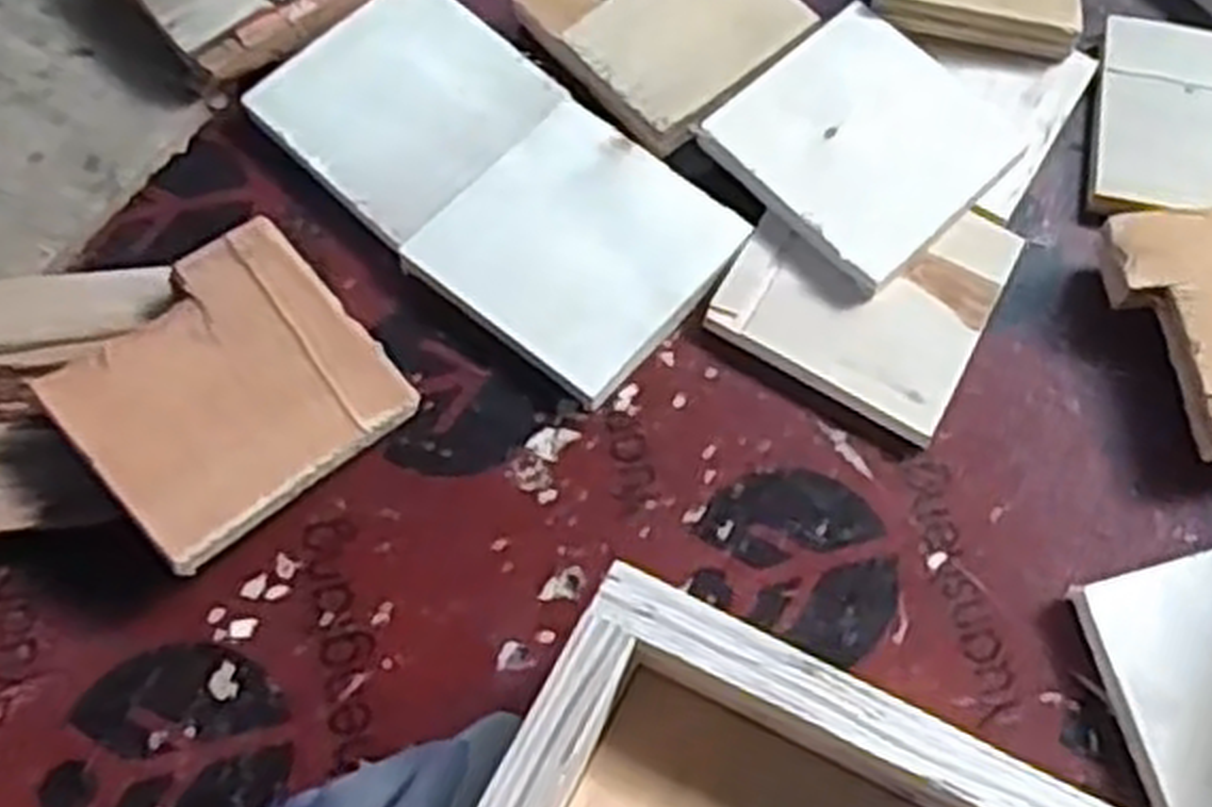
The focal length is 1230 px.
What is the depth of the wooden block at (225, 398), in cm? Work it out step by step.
Edges: (104, 489), (342, 304)
True size ≈ 9.7 cm
Apparent size = √((342 - 104)² + (489 - 304)²) = 301 px
Depth = focal length × true size / apparent size = 1230 × 9.7 / 301 = 39.6 cm
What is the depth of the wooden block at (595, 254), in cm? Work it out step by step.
Edges: (480, 176), (678, 327)
True size ≈ 9.1 cm
Apparent size = √((678 - 480)² + (327 - 176)²) = 249 px
Depth = focal length × true size / apparent size = 1230 × 9.1 / 249 = 45.0 cm
